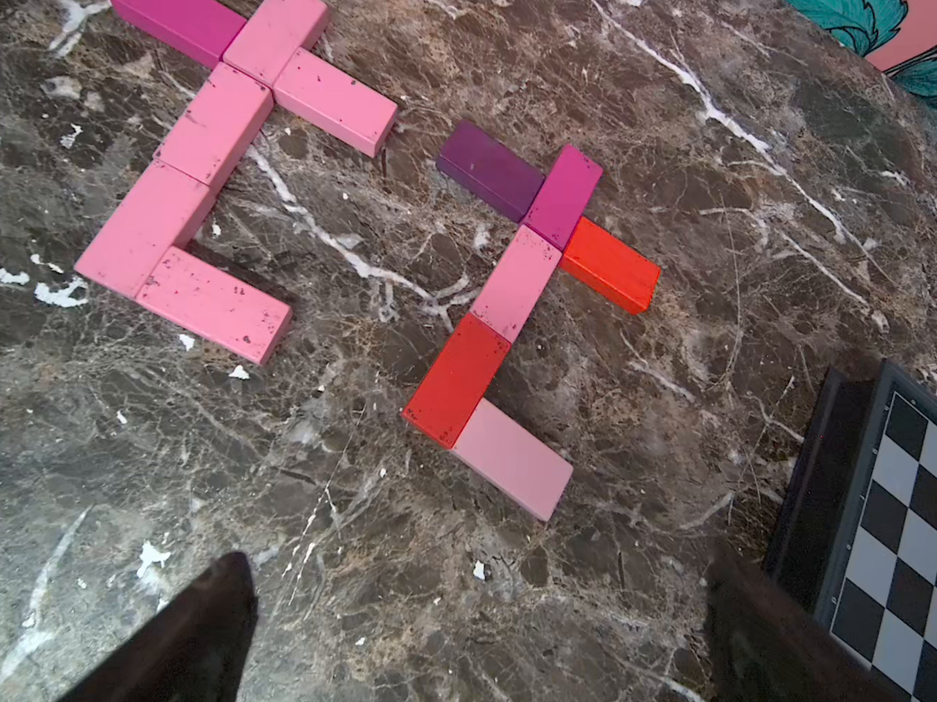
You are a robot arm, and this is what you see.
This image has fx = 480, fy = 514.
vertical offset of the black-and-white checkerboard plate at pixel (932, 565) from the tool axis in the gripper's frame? 16 cm down
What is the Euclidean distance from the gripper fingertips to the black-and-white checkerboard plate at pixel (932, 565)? approx. 33 cm
